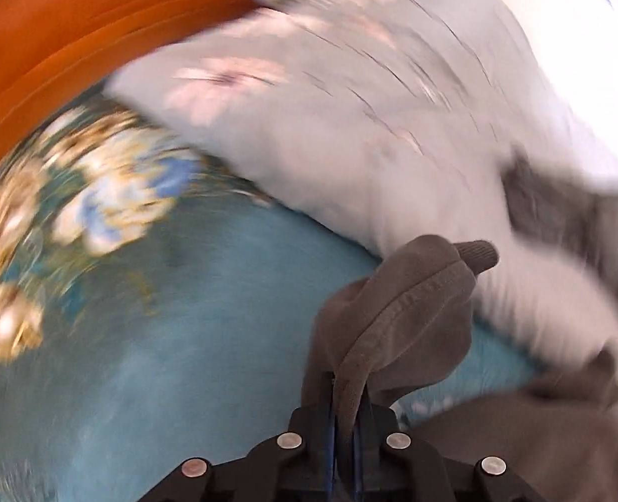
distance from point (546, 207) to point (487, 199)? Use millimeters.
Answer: 98 millimeters
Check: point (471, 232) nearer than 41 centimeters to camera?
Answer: yes
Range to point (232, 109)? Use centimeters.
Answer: 29.5 centimeters
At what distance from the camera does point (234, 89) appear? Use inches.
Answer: 12.0 inches
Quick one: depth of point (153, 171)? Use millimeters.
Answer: 326 millimeters
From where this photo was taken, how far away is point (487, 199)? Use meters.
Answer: 0.312 meters
